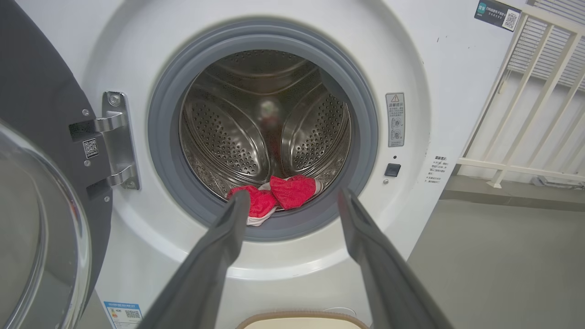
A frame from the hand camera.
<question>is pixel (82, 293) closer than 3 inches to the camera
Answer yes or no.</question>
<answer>No</answer>
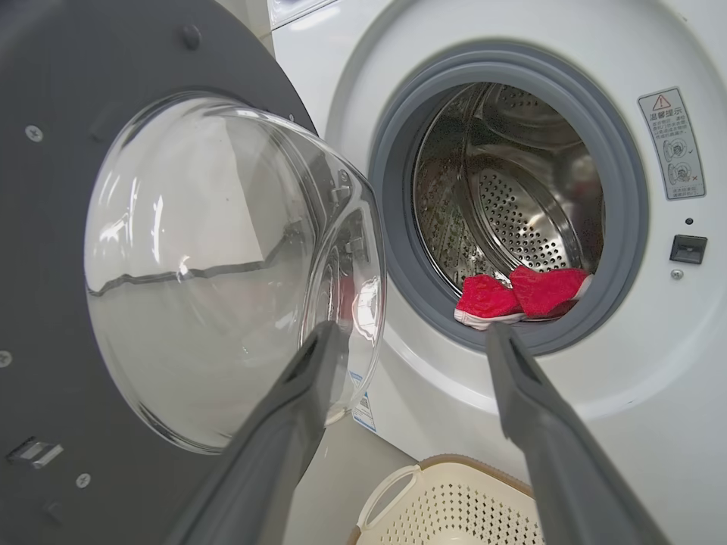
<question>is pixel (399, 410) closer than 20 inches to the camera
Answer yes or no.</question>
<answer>No</answer>
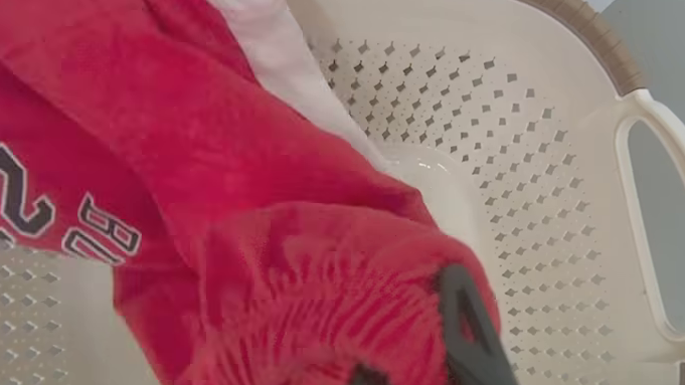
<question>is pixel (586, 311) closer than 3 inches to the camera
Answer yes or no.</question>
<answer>No</answer>
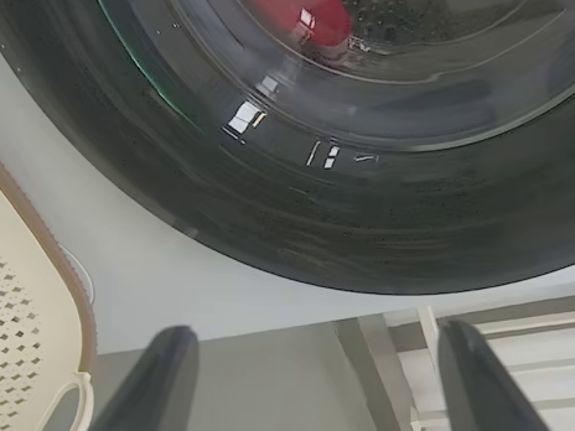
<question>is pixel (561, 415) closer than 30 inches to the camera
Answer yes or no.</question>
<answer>No</answer>
